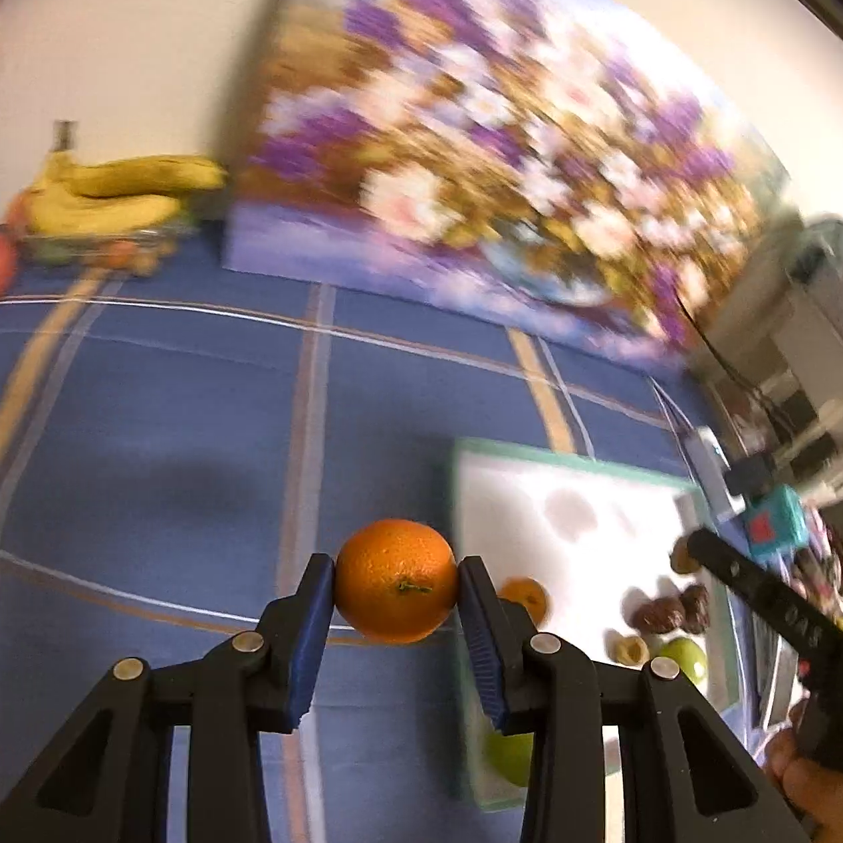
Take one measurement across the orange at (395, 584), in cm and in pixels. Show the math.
Physical size: about 3.6 cm
Endpoints: (393, 643), (399, 519)
Apparent size = sqrt((399 - 393)^2 + (643 - 519)^2) = 124 px
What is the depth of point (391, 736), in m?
0.183
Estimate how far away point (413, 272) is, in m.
0.355
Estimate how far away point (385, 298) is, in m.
0.367
